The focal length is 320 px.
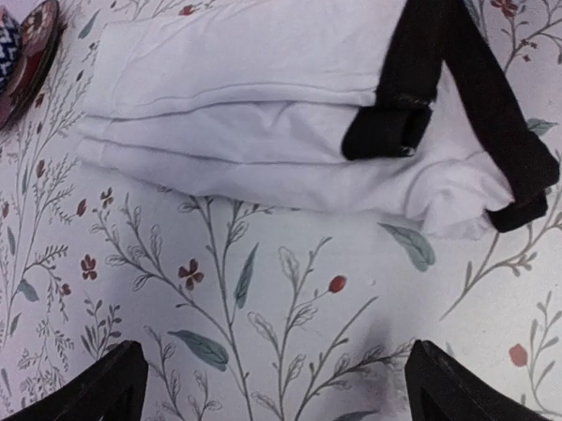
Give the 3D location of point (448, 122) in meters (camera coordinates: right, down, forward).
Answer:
(0.062, -0.032, 0.104)

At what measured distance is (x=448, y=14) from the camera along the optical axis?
100 mm

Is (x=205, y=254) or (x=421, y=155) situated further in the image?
(x=205, y=254)

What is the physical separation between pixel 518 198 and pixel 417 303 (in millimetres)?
55

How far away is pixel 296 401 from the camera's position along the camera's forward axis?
12.3 cm

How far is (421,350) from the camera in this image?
0.284 ft

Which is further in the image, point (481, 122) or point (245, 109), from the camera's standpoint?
point (245, 109)

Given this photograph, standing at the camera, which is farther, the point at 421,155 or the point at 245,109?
the point at 245,109

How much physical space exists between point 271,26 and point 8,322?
31.3cm

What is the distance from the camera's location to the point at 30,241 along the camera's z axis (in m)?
0.198

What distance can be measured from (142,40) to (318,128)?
0.116 meters

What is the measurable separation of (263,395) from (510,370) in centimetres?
10.8

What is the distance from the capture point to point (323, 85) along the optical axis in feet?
0.357

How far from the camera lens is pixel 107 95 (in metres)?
0.148

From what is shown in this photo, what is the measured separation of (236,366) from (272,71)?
0.128 m

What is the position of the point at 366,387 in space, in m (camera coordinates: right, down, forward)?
(0.035, 0.073, 0.115)

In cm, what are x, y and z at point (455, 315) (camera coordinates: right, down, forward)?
(6.8, 4.1, 10.8)

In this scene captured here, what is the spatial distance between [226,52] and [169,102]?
1.38 inches

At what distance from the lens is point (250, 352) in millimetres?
132

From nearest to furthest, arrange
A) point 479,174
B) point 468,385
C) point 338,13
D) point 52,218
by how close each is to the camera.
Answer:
point 468,385
point 479,174
point 338,13
point 52,218

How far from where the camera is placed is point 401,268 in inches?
4.62

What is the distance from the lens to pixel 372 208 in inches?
4.13

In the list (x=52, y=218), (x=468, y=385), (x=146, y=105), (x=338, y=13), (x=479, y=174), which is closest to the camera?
(x=468, y=385)
